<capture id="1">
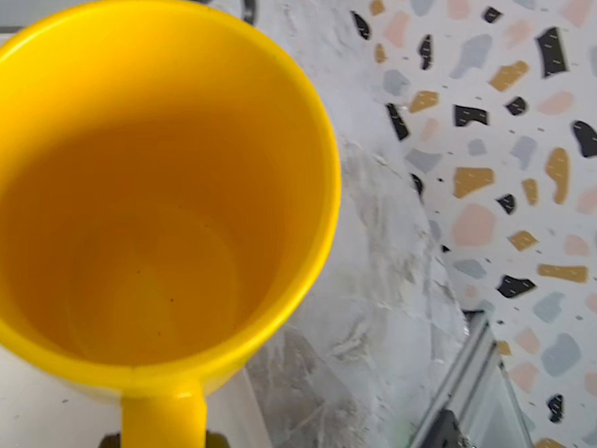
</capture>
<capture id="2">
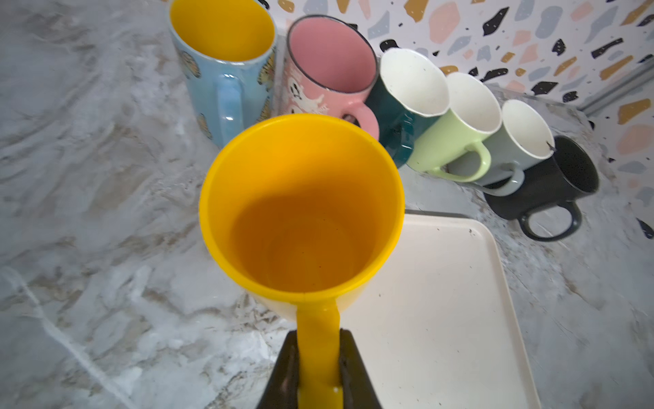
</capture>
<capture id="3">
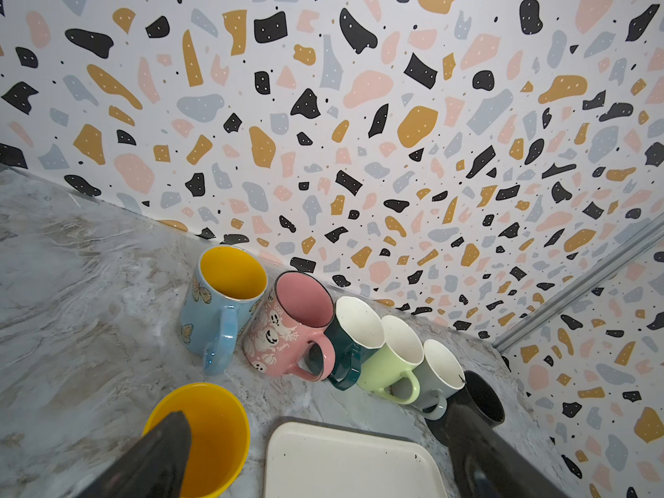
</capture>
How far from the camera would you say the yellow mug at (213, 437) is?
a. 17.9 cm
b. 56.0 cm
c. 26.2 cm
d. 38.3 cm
c.
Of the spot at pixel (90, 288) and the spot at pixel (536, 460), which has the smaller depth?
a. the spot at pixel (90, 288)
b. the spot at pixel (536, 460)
a.
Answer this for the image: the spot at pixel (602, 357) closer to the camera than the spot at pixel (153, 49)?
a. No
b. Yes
a.
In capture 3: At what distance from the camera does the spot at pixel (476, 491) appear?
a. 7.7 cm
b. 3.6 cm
a.
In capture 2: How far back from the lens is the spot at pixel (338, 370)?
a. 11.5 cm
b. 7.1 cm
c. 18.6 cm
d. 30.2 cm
b.
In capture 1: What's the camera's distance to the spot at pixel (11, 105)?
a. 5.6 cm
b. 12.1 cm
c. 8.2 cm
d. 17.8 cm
c.
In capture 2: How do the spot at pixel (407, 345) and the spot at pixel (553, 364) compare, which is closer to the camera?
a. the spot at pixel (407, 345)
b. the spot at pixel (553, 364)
a.
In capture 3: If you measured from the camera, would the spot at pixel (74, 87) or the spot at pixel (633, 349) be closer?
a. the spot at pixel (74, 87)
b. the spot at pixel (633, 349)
a.
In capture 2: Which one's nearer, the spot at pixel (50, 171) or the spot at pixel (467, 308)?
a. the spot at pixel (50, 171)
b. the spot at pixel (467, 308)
a.
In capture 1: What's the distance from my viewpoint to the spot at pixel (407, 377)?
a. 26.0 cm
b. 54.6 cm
b.
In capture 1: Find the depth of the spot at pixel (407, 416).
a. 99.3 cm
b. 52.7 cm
b.
